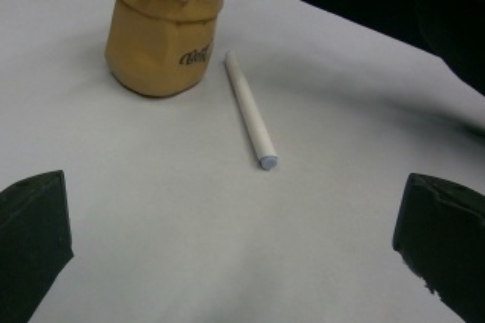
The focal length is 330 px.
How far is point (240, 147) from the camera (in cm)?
23.3
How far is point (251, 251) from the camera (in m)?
0.175
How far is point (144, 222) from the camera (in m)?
0.174
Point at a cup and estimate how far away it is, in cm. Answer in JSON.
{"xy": [162, 40], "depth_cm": 22.1}
